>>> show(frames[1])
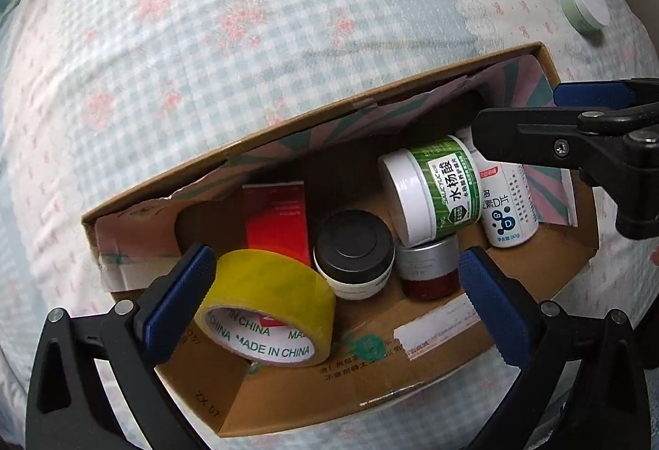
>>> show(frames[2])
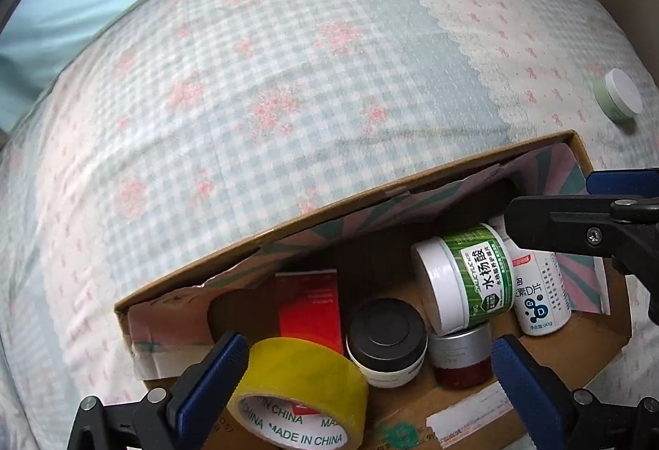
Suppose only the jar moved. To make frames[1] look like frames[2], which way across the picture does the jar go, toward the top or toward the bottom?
toward the bottom

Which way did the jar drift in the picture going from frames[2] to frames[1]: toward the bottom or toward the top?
toward the top

